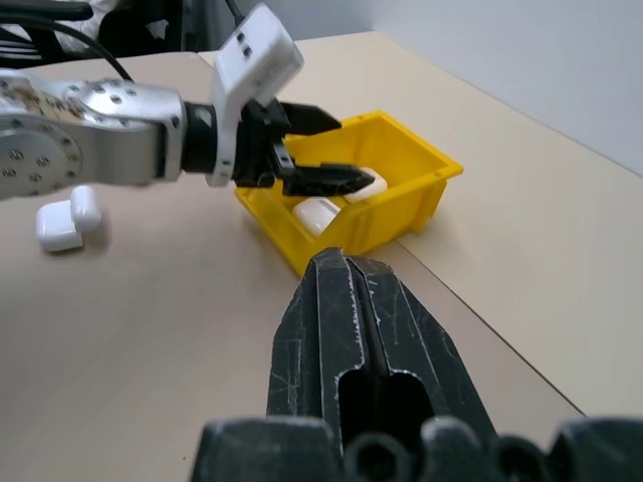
**Question:** Which is nearer to the camera, would you say: the point at (579,180) or the point at (259,96)?
**Answer:** The point at (259,96).

**Question:** From the point at (259,96), how far is the point at (579,180)?
**Answer:** Approximately 488 mm.

**Question:** the depth at the point at (246,303)?
**Answer:** Approximately 323 mm.

**Question:** Calculate the distance from the point at (473,161) to the point at (69,389).
**Answer:** Approximately 510 mm.

**Question:** Which one is deeper in the image, the point at (69,389) or the point at (473,161)?
**Answer:** The point at (473,161).

